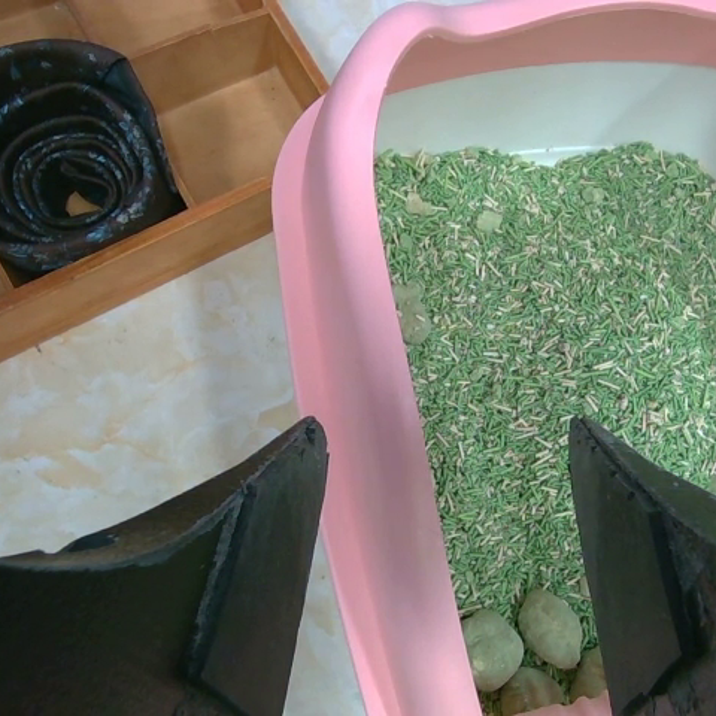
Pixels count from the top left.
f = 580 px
What side-to-side motion aligns the claw with the green litter at 581,294?
Options: 0.069 metres right | 0.069 metres left

0.069 metres right

how far is the wooden tray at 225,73 away from the gripper tips
Options: 0.078 metres | 0.273 metres | 0.146 metres

0.273 metres

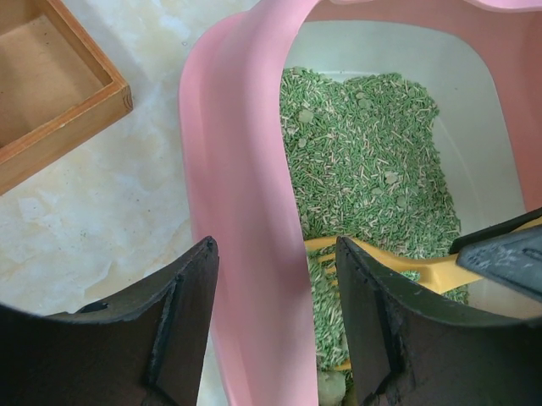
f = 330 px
What side-to-side motion aligns the claw with the wooden tray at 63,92?
Options: 0.156 metres left | 0.156 metres right

0.156 metres left

how far is the green litter at 364,162 away from the gripper tips
Options: 0.160 metres | 0.051 metres | 0.029 metres | 0.090 metres

0.160 metres

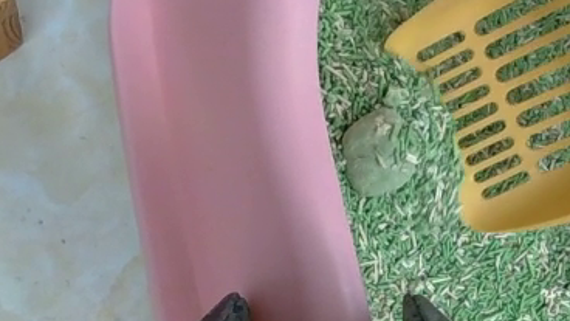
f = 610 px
What side-to-side motion aligns the claw with the green litter at 527,293?
Options: 0.098 metres right | 0.098 metres left

0.098 metres right

